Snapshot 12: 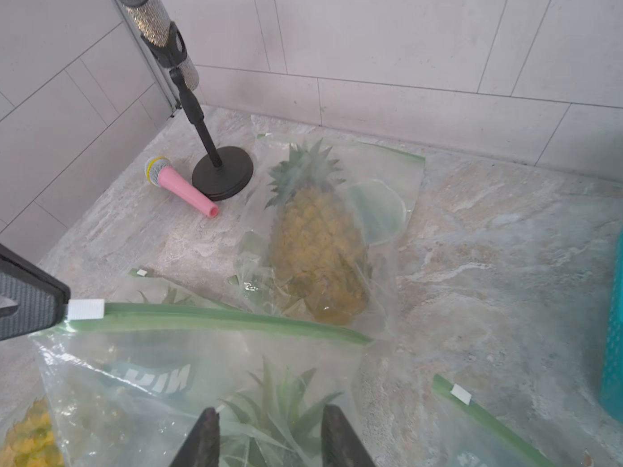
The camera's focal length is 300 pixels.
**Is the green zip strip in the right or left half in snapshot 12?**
right

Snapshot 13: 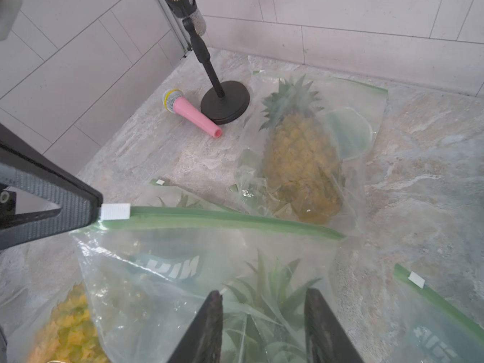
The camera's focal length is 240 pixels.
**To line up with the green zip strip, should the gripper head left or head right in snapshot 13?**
right

